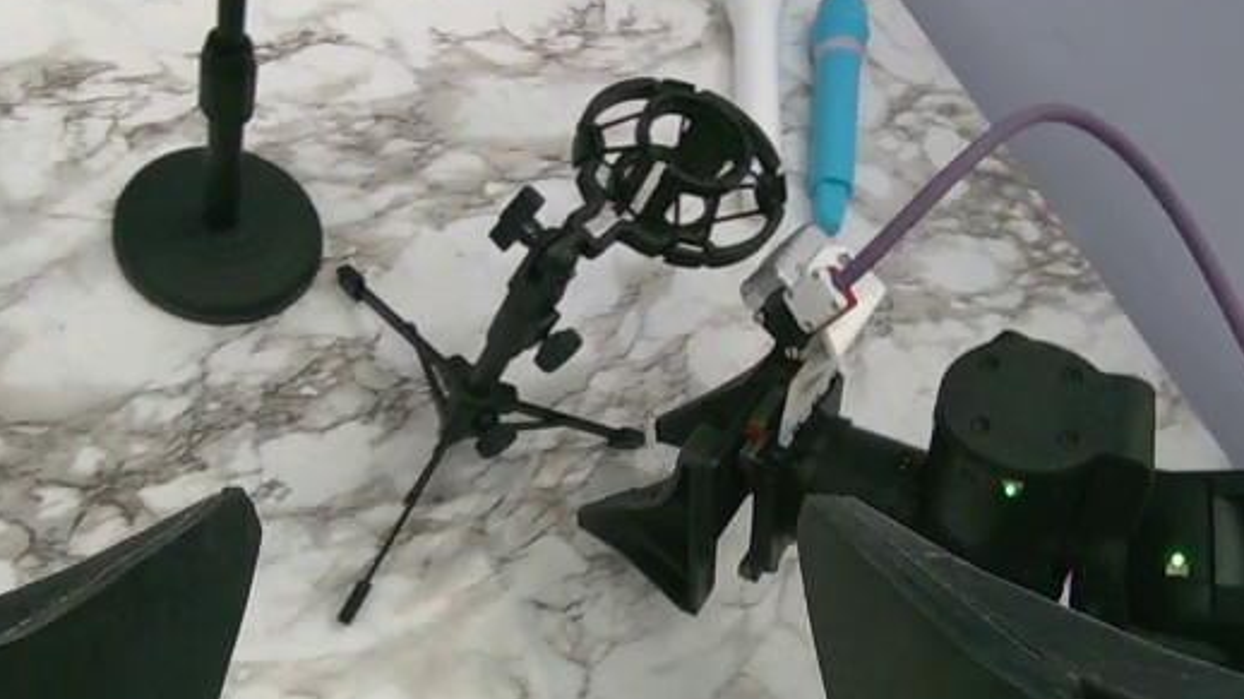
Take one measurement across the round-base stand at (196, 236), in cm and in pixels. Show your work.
Physical size: about 10.6 cm
Endpoints: (114, 236), (320, 236)
Size in the image = 320 - 114 = 206 px
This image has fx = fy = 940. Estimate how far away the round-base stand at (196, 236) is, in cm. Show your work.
Depth = focal length * physical size / size in the image = 940 * 10.6 / 206 = 48.4 cm
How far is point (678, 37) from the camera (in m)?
0.727
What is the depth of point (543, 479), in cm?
52.9
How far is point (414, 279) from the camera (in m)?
0.555
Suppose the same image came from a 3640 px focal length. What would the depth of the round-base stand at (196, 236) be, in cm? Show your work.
Depth = focal length * physical size / size in the image = 3640 * 10.6 / 206 = 187.3 cm
